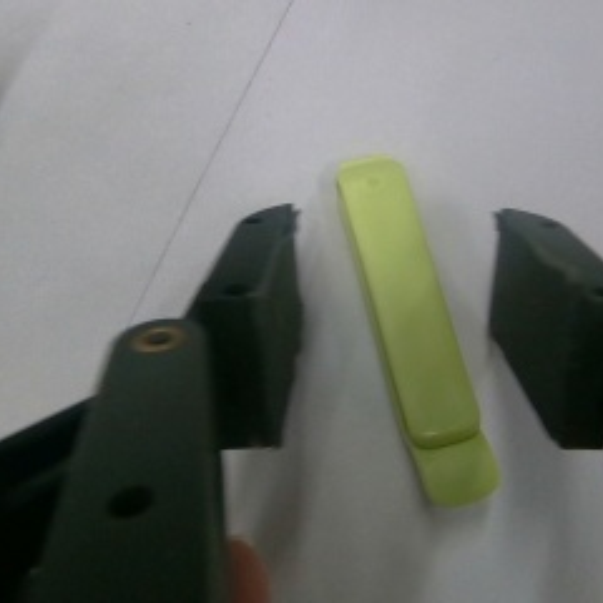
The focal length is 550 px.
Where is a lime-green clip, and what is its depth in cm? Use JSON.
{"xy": [418, 330], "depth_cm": 9.9}
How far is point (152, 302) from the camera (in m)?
0.107
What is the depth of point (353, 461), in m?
0.104
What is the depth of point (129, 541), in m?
0.044
